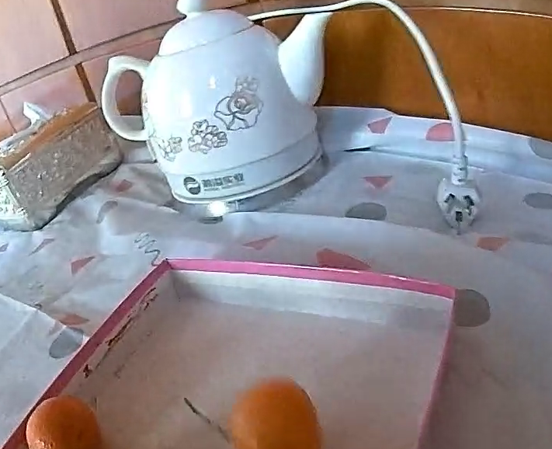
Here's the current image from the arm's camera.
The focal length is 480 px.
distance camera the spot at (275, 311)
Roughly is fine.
28 cm from the camera.
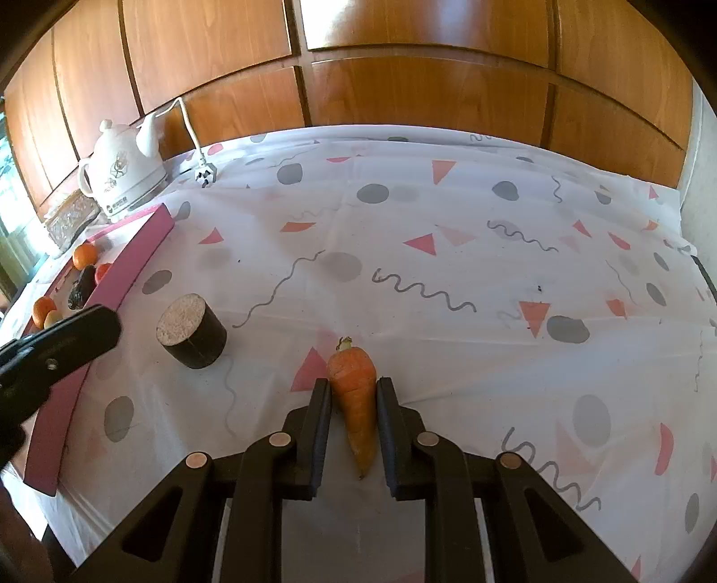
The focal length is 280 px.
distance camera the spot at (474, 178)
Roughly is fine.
24 cm from the camera.
